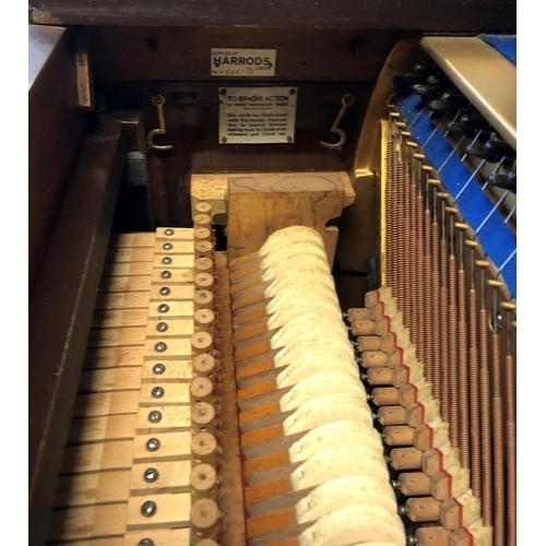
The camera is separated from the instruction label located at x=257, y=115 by 779 mm.
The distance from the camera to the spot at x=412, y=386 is 657 mm.
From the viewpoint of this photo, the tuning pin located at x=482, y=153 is 592 mm away.
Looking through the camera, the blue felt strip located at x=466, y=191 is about 631 mm away.
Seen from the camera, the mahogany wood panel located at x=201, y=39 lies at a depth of 709 mm.
